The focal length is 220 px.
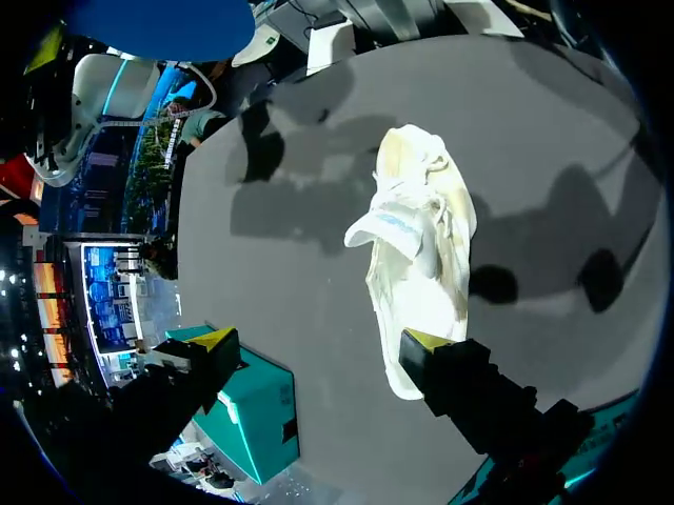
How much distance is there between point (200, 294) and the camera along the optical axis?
1.962 feet

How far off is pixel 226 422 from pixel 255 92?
94.30 inches

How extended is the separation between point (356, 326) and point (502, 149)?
0.32 meters

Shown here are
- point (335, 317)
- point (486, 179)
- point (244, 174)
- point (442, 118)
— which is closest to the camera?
point (486, 179)

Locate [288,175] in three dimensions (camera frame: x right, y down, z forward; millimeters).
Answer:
(-76, -139, 382)

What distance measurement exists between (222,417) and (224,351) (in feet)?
2.25

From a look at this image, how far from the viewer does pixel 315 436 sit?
0.35 meters

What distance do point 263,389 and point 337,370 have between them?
13.5 cm

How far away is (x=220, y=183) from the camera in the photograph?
1.716 feet

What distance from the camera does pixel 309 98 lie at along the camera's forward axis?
14.07 inches

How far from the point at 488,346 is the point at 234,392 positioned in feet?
1.25

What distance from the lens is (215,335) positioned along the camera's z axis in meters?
0.09

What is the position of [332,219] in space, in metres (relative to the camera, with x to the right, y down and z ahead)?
(0.003, -0.049, 0.331)

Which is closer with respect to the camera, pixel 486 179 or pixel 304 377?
pixel 486 179

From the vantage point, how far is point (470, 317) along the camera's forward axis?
22.2 centimetres

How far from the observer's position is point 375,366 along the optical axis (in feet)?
0.95

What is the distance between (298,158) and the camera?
0.37 meters

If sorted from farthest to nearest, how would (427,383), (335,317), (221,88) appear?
(221,88) > (335,317) > (427,383)

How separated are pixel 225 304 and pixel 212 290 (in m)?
0.08

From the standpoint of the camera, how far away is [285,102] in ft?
1.29

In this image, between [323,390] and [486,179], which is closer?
[486,179]

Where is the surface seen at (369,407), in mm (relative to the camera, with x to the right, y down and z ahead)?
(63, 252, 293)

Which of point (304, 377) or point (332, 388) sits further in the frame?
point (304, 377)
